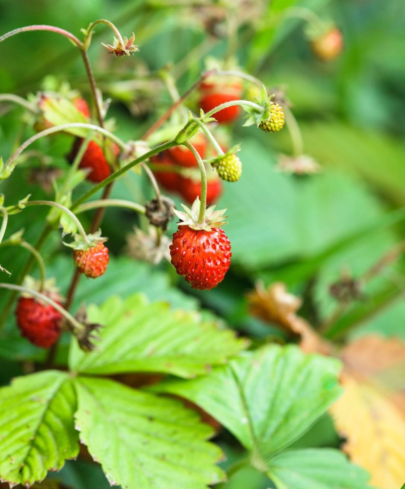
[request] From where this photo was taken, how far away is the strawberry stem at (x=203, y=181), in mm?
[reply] 161 millimeters.
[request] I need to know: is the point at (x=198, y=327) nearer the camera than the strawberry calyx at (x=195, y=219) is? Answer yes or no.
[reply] No.
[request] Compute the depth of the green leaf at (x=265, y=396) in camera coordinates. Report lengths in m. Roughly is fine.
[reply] 0.22 meters.
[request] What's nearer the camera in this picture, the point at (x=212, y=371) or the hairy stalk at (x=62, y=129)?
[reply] The hairy stalk at (x=62, y=129).
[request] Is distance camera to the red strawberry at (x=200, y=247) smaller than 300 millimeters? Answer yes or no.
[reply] Yes.
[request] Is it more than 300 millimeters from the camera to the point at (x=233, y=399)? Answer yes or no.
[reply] No.
